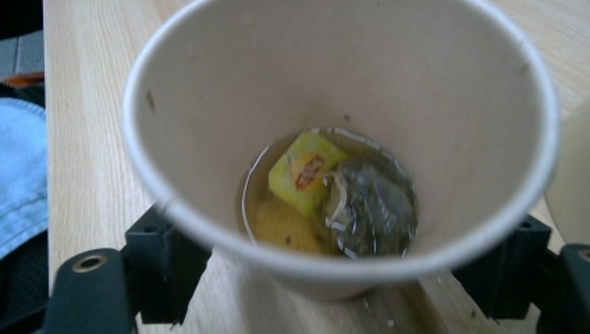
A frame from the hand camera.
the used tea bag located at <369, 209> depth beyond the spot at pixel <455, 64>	25 mm
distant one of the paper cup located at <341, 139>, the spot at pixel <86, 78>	the spot at pixel <86, 78>
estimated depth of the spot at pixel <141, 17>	225 mm
